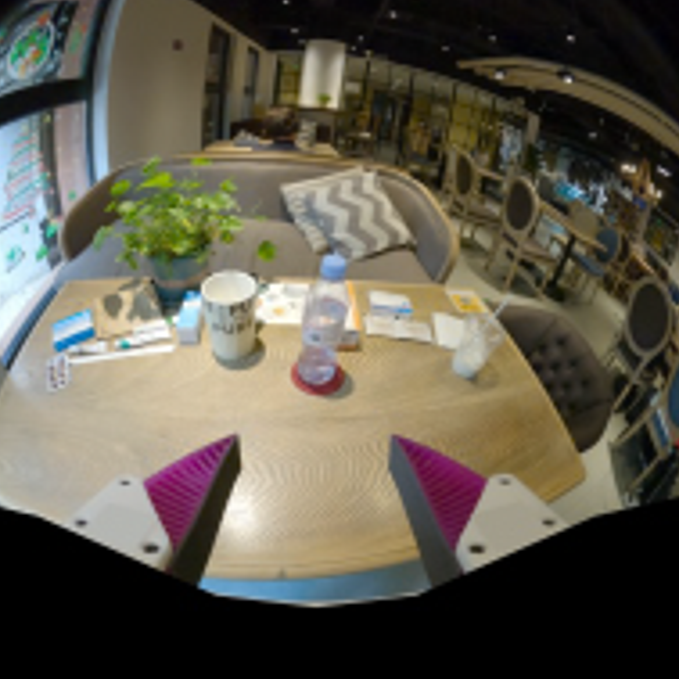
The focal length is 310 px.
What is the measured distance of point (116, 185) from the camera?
448 millimetres

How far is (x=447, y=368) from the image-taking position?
0.599m

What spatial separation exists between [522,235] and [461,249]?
86.2 cm

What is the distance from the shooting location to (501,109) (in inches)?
176.19

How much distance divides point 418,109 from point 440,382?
6.151m

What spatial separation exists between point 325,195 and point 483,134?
591.6cm

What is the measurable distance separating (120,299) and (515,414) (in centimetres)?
82.8

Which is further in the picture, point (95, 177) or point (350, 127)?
point (350, 127)

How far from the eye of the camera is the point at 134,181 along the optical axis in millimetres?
1243

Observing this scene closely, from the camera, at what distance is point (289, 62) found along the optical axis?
156.07 inches

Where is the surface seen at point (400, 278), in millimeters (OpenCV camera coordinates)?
(256, -251, 1274)

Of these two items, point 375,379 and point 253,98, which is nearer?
point 375,379

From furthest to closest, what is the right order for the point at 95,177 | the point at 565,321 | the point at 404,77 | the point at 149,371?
the point at 404,77
the point at 95,177
the point at 565,321
the point at 149,371

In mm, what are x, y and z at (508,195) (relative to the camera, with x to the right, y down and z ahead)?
(1468, -1190, 2182)

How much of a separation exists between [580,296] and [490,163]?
410.4cm

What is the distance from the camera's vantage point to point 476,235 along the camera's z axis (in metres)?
3.425

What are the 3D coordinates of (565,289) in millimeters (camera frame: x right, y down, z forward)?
(2598, -520, 2834)

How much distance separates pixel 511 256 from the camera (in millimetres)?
3150

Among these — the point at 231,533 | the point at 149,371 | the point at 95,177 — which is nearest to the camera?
the point at 231,533

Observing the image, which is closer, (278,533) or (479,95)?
(278,533)

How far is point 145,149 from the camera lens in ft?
5.423

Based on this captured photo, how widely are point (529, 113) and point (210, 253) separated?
285.44 inches

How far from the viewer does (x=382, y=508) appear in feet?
1.230
